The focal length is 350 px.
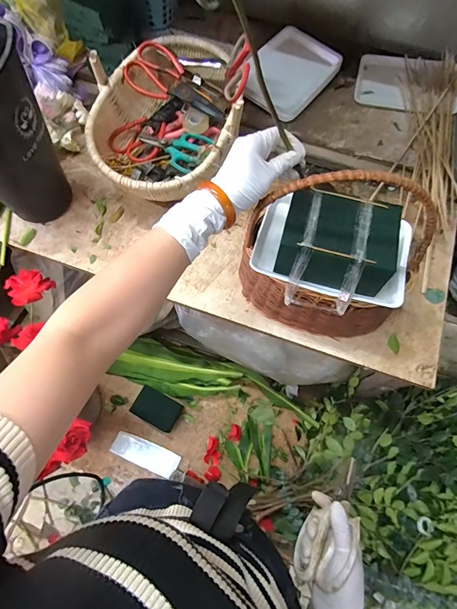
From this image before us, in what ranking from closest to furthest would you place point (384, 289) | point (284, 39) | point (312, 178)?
point (312, 178), point (384, 289), point (284, 39)

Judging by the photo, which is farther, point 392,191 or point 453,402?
point 453,402

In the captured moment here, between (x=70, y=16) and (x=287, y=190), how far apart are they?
0.669m

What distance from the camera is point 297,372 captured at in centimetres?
86.3

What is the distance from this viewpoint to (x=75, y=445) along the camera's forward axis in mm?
594

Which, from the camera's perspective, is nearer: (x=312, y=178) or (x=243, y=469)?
(x=312, y=178)

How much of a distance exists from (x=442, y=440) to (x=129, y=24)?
1.223 metres

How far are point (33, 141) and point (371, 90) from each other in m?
0.759

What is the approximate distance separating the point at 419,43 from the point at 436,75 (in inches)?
5.47

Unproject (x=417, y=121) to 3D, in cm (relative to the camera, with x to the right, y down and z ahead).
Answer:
(42.7, -41.4, 79.8)

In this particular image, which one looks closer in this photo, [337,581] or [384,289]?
[337,581]

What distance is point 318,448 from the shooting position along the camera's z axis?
89.3 cm

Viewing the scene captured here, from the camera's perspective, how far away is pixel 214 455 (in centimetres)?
93.3

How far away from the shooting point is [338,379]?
2.890 ft

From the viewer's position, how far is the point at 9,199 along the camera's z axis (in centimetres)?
63.0

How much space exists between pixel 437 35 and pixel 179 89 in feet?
2.301

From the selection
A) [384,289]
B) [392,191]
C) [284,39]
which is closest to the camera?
[384,289]

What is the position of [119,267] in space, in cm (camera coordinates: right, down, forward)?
(-10.7, -3.6, 34.5)

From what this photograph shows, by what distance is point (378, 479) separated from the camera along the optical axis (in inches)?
33.53

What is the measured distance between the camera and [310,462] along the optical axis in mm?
883

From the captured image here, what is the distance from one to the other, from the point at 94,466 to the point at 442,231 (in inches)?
39.15

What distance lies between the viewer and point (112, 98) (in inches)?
27.30

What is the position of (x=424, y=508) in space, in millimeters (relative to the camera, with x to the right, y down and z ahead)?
(481, 501, 867)
